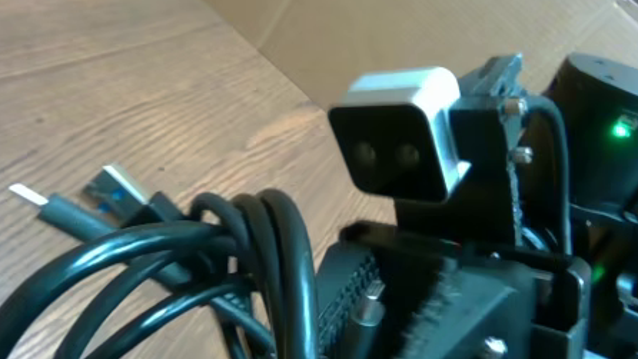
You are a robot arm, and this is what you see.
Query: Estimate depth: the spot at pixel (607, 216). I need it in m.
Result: It's about 0.214 metres away.
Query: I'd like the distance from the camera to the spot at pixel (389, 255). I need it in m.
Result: The camera is 0.182 metres from the spot at pixel (389, 255).
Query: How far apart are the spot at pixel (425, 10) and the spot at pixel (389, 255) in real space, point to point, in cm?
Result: Roughly 63.6 centimetres in a straight line.
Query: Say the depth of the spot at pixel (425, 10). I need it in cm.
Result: About 73.4 centimetres.
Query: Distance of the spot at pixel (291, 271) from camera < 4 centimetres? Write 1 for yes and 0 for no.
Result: 0
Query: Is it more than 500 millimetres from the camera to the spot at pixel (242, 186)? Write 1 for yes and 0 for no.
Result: 1
